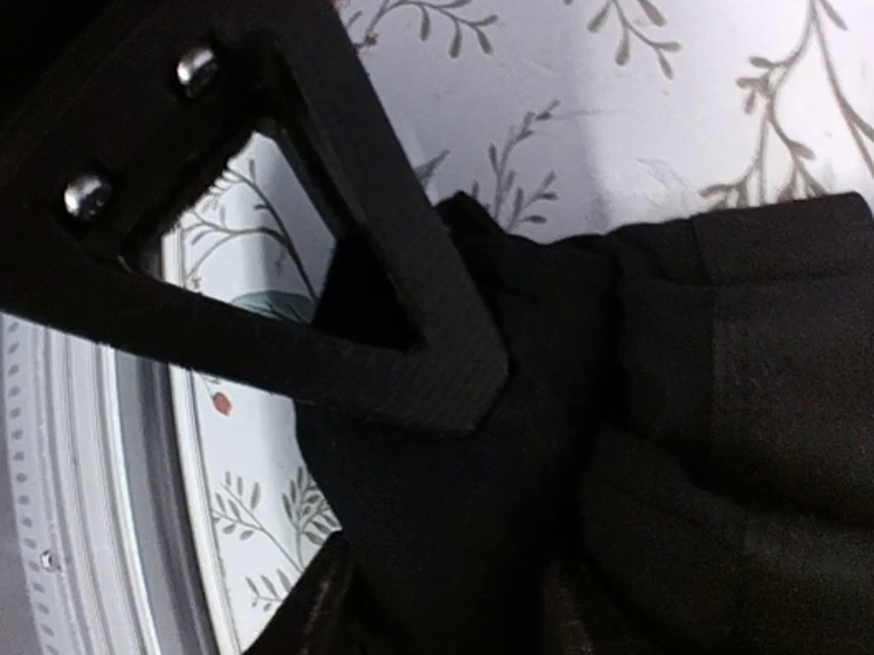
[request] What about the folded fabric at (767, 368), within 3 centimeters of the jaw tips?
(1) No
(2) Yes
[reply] 1
